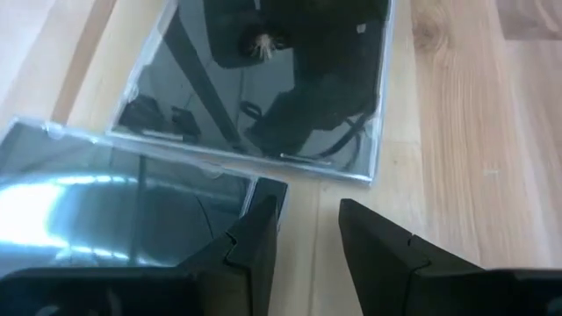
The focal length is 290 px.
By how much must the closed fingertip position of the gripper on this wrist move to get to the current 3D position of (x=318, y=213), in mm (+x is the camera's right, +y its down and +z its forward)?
(3, 3, 2)

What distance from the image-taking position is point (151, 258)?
11.1 centimetres

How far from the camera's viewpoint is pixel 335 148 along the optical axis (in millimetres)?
118

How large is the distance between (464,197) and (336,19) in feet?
0.331

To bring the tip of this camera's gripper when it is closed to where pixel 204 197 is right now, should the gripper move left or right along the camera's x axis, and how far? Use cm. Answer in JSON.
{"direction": "left", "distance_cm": 4.3}

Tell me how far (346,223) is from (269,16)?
0.112 metres

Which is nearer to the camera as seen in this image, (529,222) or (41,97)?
(529,222)

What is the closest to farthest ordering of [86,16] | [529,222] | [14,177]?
1. [529,222]
2. [14,177]
3. [86,16]

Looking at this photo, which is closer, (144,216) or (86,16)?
(144,216)

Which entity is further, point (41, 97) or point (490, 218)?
point (41, 97)

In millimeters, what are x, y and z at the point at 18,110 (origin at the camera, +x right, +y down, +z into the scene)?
(-130, -24, 139)

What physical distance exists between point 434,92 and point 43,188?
177mm

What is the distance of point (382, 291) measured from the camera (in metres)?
0.070

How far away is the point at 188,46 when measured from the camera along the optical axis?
14.4cm

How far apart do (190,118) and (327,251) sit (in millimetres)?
82

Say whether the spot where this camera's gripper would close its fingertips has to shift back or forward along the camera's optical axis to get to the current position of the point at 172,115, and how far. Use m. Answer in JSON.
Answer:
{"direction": "forward", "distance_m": 0.022}

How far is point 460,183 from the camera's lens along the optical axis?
0.111 meters

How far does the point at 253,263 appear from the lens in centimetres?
6.3

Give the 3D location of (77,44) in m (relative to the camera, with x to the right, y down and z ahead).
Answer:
(-0.109, -0.061, 0.150)

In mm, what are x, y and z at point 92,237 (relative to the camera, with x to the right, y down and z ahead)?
(-78, 32, 116)

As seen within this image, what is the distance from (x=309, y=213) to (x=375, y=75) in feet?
0.230

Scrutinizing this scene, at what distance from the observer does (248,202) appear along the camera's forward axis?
0.379ft

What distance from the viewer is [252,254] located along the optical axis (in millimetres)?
65

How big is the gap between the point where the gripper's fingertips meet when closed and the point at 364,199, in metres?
0.022

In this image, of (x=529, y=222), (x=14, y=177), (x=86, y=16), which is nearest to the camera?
(x=529, y=222)

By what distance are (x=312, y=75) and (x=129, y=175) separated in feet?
0.303

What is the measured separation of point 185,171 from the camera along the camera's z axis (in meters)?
0.122
